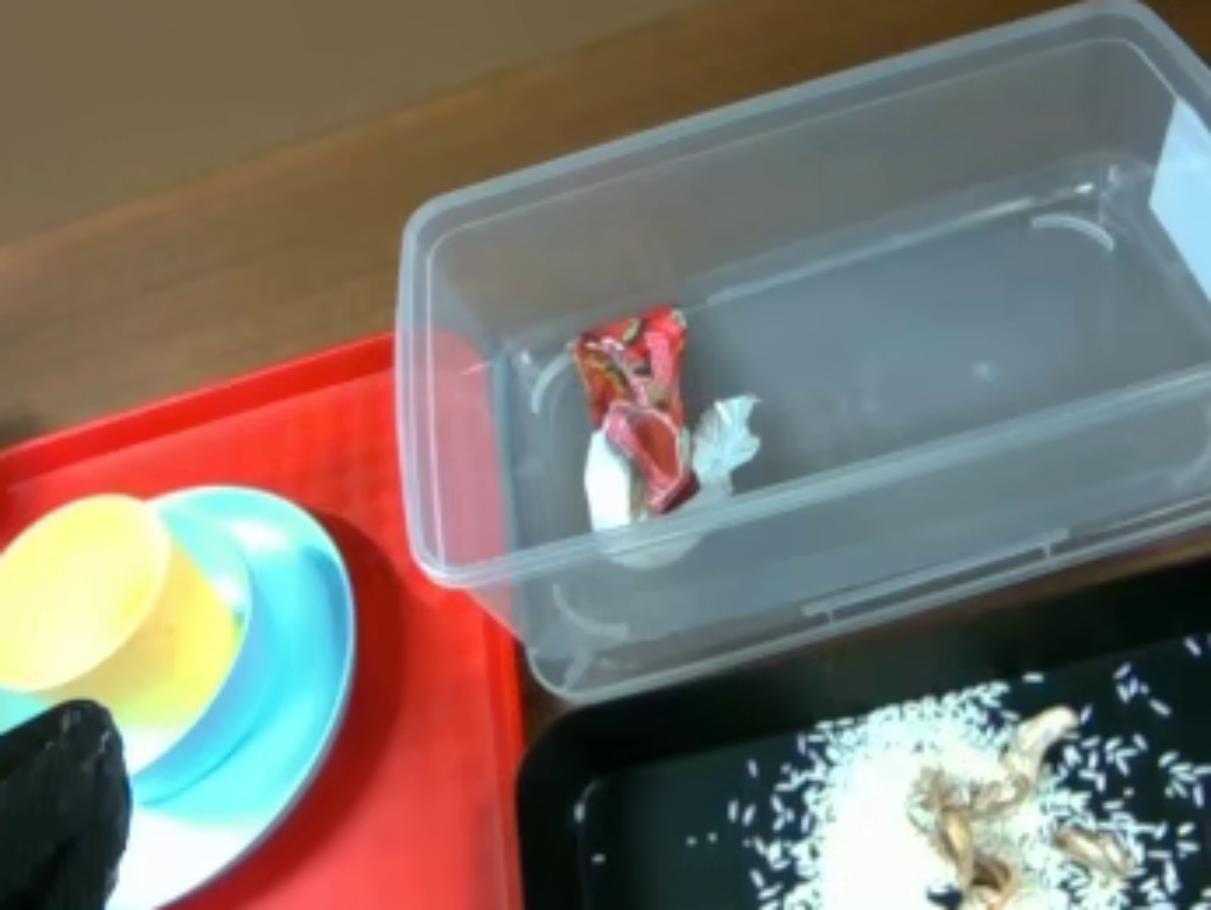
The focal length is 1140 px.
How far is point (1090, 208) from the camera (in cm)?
51.3
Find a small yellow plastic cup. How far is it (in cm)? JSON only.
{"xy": [99, 614], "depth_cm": 39.9}
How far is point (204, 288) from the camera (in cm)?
63.5
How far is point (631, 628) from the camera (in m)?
0.420
